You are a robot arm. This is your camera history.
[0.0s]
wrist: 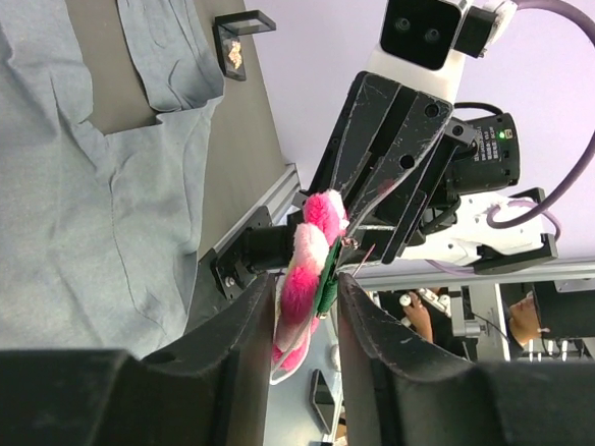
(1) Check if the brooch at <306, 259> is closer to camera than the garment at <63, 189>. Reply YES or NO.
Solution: YES
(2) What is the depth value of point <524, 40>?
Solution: 64.2 centimeters
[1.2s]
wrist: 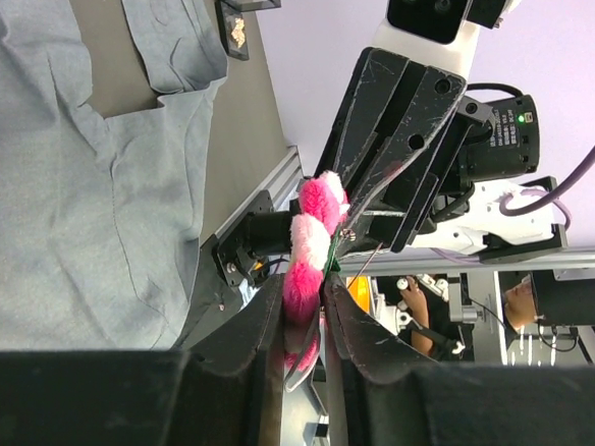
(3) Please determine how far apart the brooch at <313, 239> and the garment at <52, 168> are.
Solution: 22.5 centimeters
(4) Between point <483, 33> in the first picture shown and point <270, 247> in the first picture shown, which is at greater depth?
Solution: Point <270, 247> in the first picture shown
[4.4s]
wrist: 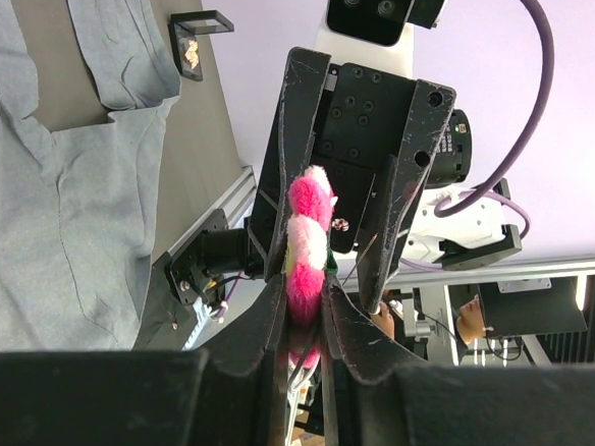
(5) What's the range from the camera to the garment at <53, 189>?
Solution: 32.7 centimeters
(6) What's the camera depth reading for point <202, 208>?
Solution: 60.8 centimeters
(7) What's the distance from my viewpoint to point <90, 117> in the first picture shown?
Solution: 34.4 centimeters
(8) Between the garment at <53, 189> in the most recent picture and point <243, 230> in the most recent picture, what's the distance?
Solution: 27.1 centimeters
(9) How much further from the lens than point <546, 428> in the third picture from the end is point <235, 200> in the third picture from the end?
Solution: 56.2 centimeters
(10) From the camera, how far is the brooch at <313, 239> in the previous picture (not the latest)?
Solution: 12.6 centimeters
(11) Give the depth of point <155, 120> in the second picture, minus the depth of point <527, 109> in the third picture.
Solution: -32.9 centimeters
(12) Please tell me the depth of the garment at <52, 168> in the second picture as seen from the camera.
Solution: 26.7 centimeters
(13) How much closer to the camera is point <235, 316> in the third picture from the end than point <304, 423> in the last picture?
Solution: 181.4 centimeters
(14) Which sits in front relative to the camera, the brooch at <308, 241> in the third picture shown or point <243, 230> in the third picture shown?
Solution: The brooch at <308, 241> in the third picture shown
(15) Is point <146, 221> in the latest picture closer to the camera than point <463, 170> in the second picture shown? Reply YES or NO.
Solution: NO
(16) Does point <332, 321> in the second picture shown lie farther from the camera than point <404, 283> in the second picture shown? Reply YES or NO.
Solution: NO
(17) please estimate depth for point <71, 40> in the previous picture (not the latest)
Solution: 30.7 centimeters
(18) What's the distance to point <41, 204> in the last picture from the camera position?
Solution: 31.3 centimeters
